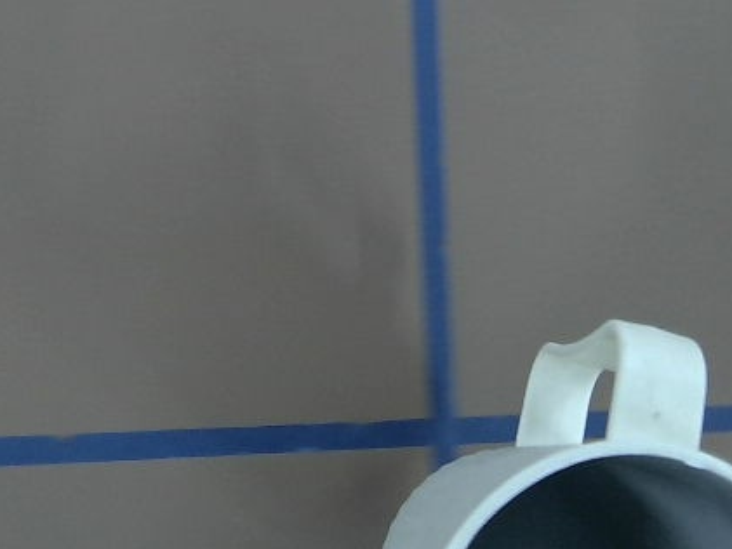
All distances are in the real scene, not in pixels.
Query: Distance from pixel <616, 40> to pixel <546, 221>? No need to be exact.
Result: 7 centimetres
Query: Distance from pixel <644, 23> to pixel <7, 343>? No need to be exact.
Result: 26 centimetres
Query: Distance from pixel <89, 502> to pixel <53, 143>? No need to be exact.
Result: 13 centimetres
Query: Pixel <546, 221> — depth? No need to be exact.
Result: 30 centimetres
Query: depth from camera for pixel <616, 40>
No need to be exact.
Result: 30 centimetres
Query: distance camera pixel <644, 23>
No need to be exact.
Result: 30 centimetres
